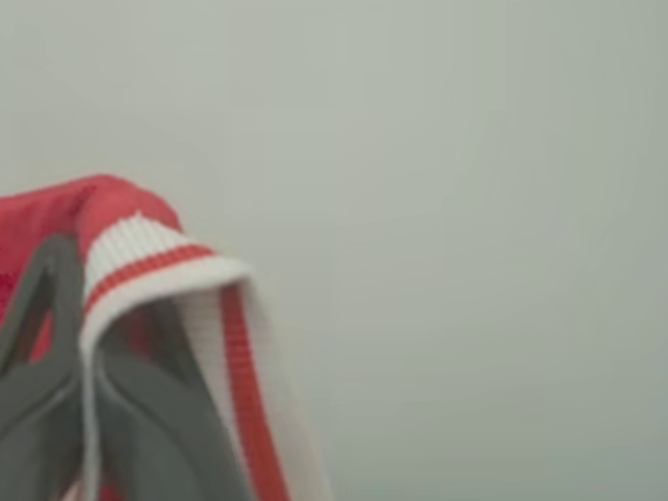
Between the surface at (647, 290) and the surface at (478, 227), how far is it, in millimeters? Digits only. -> 83
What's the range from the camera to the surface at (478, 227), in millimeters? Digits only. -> 441
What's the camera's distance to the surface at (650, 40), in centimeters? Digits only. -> 40.4
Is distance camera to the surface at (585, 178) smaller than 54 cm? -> yes
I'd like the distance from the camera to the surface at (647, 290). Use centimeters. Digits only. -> 44.3
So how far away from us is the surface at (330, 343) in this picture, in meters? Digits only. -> 0.472
